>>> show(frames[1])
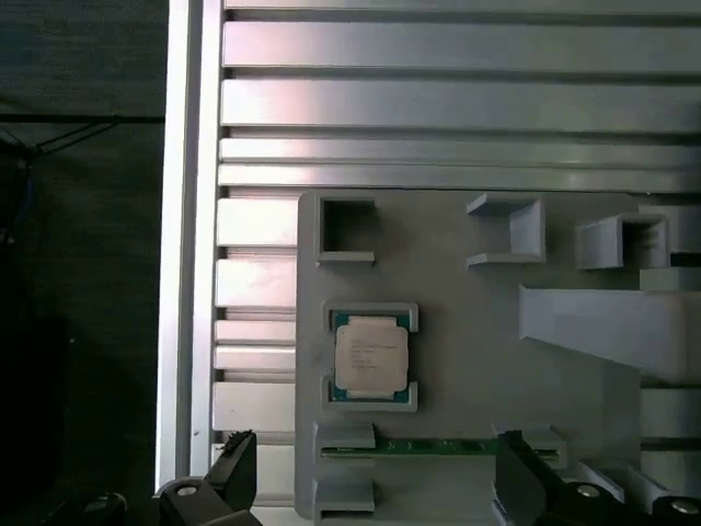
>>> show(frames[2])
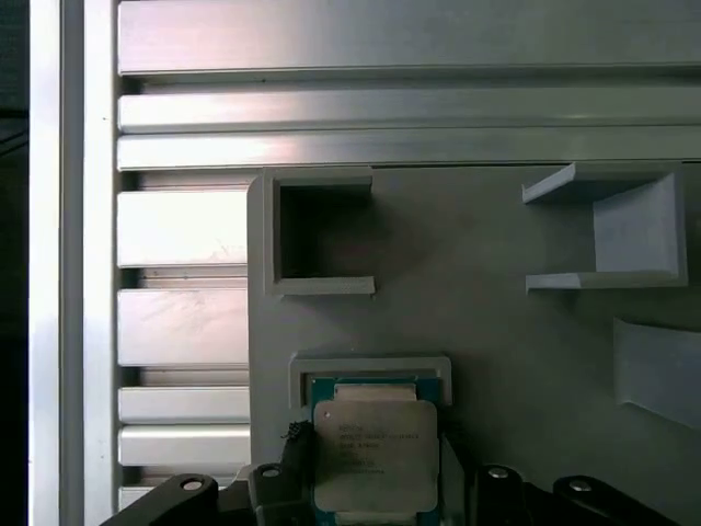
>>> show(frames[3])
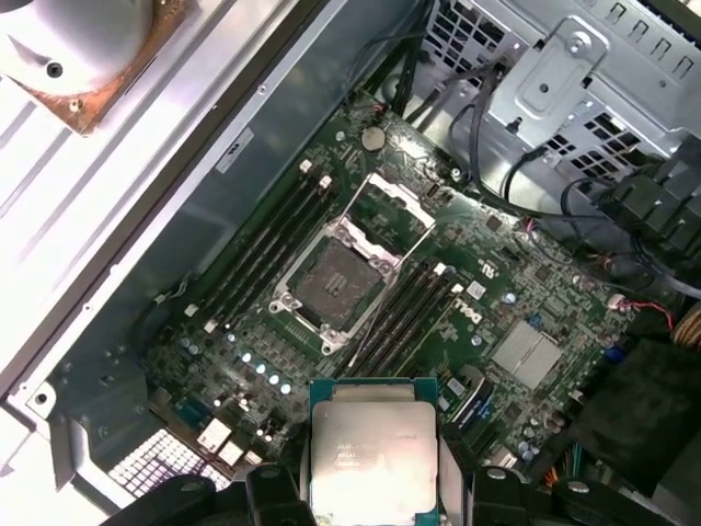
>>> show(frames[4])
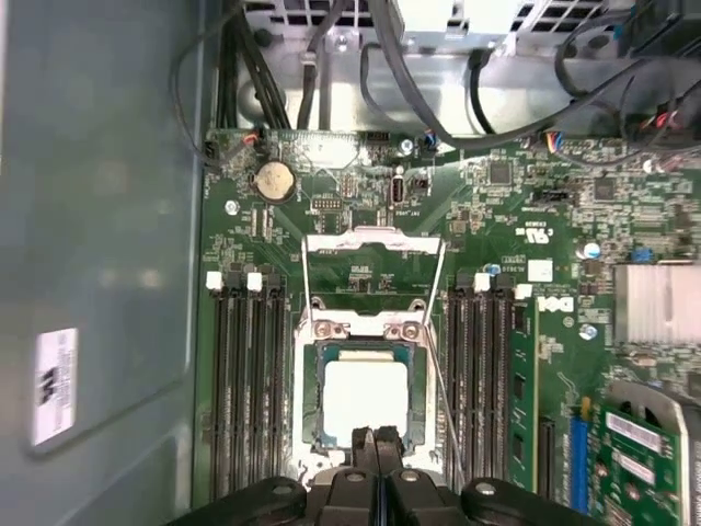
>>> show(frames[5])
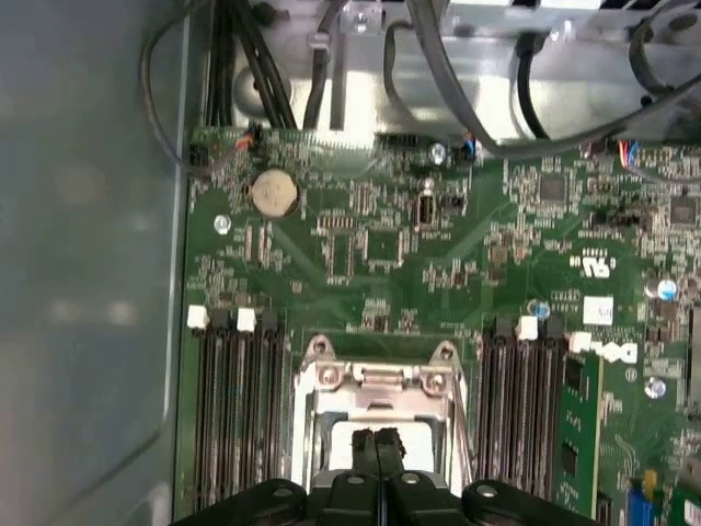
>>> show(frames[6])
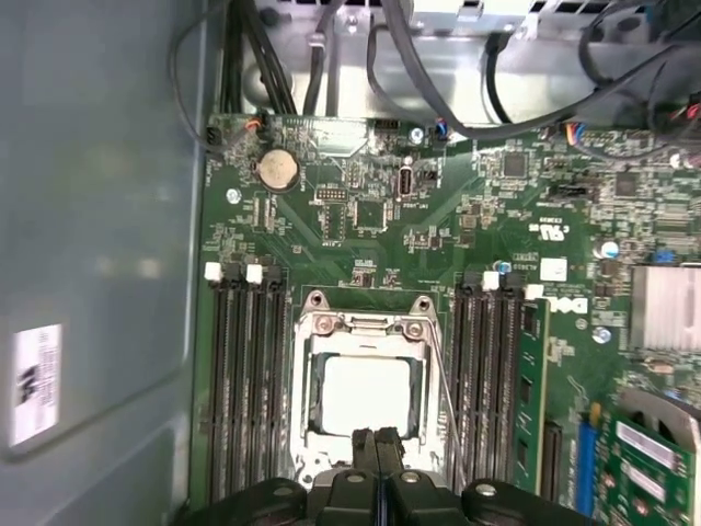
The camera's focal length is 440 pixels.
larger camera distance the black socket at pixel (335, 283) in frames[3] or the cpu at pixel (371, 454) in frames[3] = the black socket
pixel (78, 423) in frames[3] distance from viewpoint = 23 centimeters
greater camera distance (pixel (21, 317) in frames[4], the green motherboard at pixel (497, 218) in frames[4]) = the green motherboard at pixel (497, 218) in frames[4]
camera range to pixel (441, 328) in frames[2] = 17 centimeters
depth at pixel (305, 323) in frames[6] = 22 centimeters
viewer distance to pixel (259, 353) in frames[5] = 19 centimeters
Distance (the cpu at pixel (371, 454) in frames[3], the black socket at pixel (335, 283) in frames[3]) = 22 centimeters
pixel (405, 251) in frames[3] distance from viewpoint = 36 centimeters
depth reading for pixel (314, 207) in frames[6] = 23 centimeters
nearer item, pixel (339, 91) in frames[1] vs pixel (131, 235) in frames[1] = pixel (339, 91) in frames[1]
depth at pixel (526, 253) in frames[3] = 36 centimeters
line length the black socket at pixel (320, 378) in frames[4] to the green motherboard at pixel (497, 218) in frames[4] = 13 centimeters
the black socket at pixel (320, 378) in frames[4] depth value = 23 centimeters
